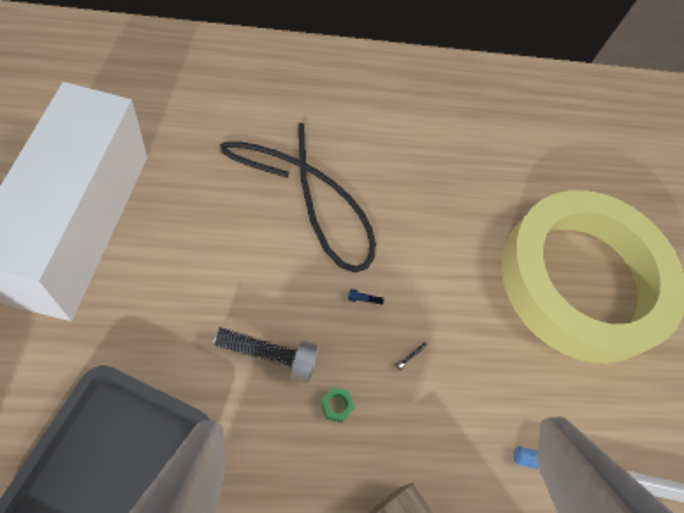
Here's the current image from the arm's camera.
What's the z-distance of point x=338, y=188 from the camera?
Answer:
around 379 mm
In this picture, how far from the camera is the pen at x=651, y=482?
Answer:
around 320 mm
What is the distance between the camera and the tray at x=85, y=473?
Answer:
around 287 mm
Distance of point x=55, y=301 from the lens?
Answer:
around 293 mm
What depth would a depth sensor at the camera report for the nut at x=342, y=396?
Answer:
around 319 mm
Where along the depth axis is the block at x=58, y=204, counting from the camera?
Answer:
around 287 mm
Work out how far point x=363, y=447 is from the camera's viewpoint.
Answer:
around 315 mm
Checking: how far is the bolt at x=271, y=354 from my camera right now?
Answer:
around 314 mm
